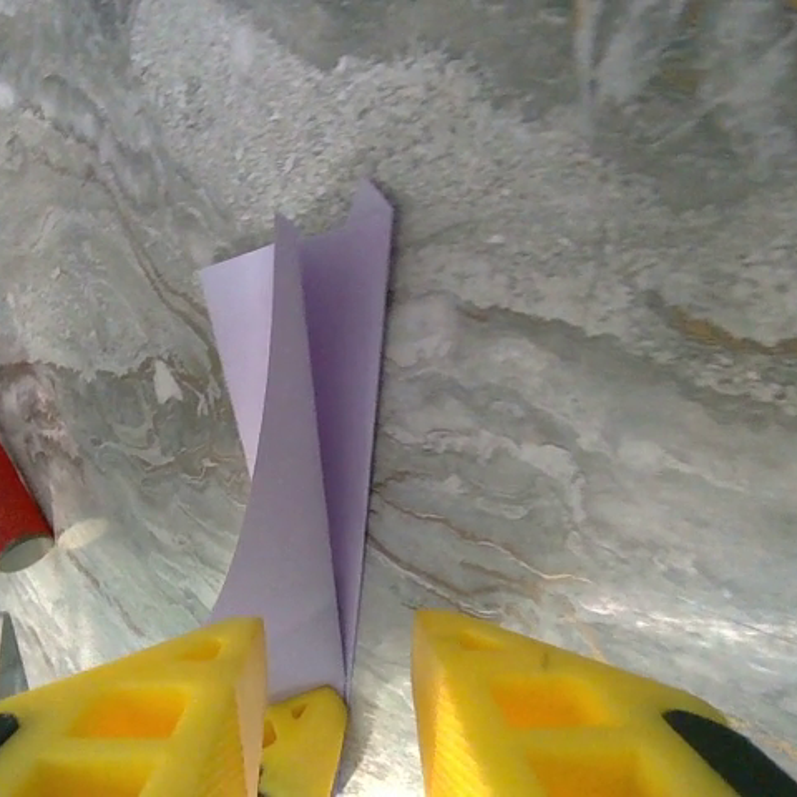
For this image, determine the depth of the paper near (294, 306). Measure in millimetres. Roughly is fine. 162
Looking down from my wrist, is the red cylinder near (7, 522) off to my left? yes
What would it take, sideways and vertically, for the arm to point at the paper (millimetres)? Roughly is fine. Use signs: + is left and up. [10, 24]
